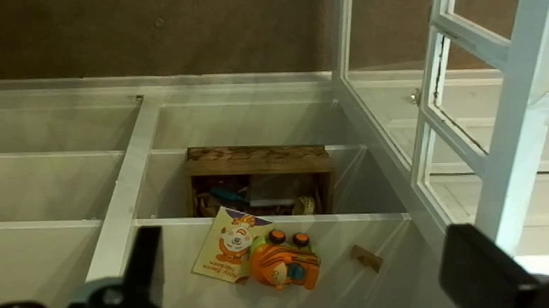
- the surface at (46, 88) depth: 1.4 m
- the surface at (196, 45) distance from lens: 1.4 m
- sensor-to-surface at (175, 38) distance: 1.4 m
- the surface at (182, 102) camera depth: 1.4 m
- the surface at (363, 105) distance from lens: 1.2 m
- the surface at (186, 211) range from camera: 1.1 m
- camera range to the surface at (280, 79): 1.5 m
